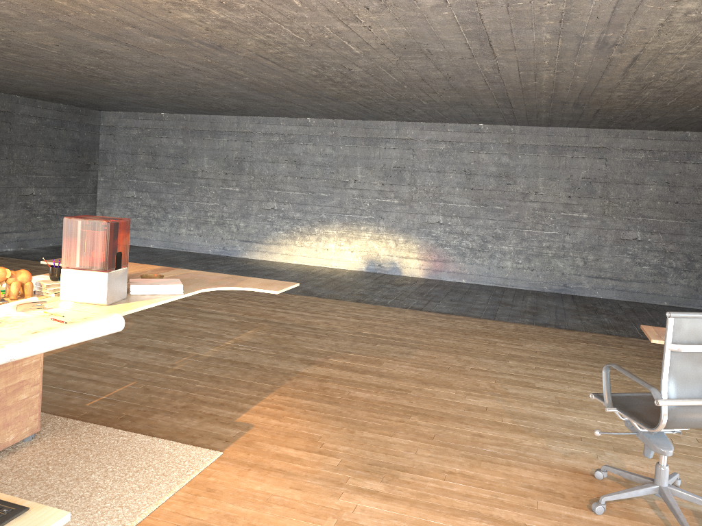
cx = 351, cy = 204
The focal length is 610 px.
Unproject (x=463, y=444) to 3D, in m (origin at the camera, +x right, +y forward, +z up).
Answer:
(0.65, 3.52, -1.40)

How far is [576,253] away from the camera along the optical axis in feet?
30.9

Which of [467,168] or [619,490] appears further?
[467,168]

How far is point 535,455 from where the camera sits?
3.44 m

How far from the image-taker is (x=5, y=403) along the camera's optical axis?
2985mm

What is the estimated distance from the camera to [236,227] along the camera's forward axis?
36.6ft

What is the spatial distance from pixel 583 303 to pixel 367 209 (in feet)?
12.3

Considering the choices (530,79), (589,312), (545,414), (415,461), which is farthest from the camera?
(589,312)

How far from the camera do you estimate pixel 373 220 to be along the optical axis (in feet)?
34.1

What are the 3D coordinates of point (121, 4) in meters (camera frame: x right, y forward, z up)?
(-1.46, 3.86, 1.28)

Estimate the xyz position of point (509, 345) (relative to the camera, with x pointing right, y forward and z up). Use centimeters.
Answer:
(152, 582, -136)

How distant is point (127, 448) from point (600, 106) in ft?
19.8

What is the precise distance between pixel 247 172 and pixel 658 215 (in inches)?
269

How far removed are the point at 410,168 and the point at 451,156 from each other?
70 cm

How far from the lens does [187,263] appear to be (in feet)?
33.0

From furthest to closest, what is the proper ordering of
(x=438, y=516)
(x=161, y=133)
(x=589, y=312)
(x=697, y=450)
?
(x=161, y=133) > (x=589, y=312) > (x=697, y=450) > (x=438, y=516)

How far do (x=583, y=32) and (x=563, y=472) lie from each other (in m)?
2.61

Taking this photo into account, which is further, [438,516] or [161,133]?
[161,133]

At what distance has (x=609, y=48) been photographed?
419 centimetres

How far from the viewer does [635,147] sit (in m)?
9.13

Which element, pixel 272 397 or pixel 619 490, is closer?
pixel 619 490

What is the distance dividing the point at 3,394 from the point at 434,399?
265cm

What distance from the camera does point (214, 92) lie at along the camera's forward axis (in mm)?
7911
